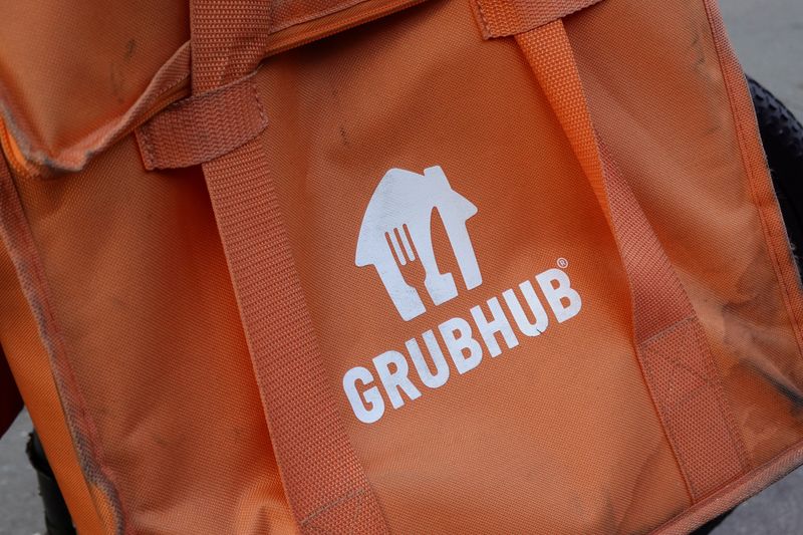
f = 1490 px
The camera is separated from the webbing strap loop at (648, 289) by 91.0 cm.
